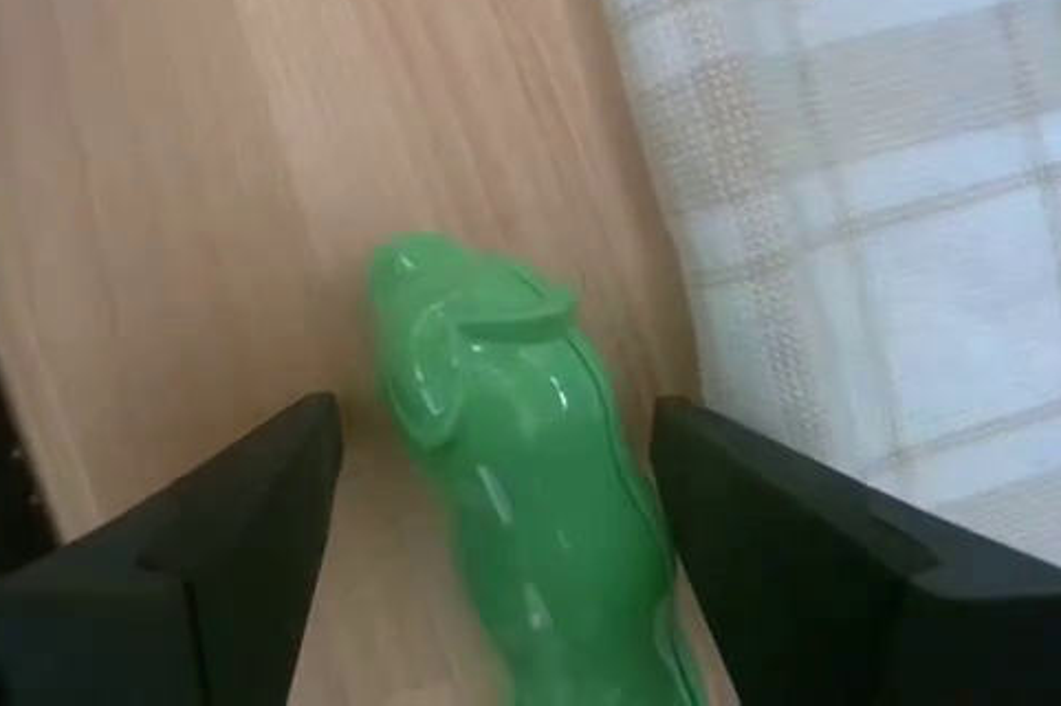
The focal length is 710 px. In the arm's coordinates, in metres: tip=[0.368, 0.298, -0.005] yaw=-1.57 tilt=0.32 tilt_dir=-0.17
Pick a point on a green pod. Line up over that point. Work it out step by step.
Green pod: pixel (496, 385)
Going straight down, the gripper lands at: (511, 426)
Error right in the image ≈ -0.004 m
Error up in the image ≈ 0.009 m
Image right, in the arm's axes = (cos(yaw), sin(yaw)) = (cos(-1.57), sin(-1.57)) = (0.001, -1.000)
Image up, in the arm's axes = (-sin(yaw), cos(yaw)) = (1.000, 0.001)
Move = error right × image right + error up × image up = -0.004 × (0.001, -1.000) + 0.009 × (1.000, 0.001) = (0.009, 0.004) m
Target = tip + move = (0.368, 0.298) + (0.009, 0.004) = (0.377, 0.302) m
Distance to move = √(0.009² + 0.004²) = 0.010 m
Lined up before moving (within 0.02 m)? 0.010 < 0.02, so yes
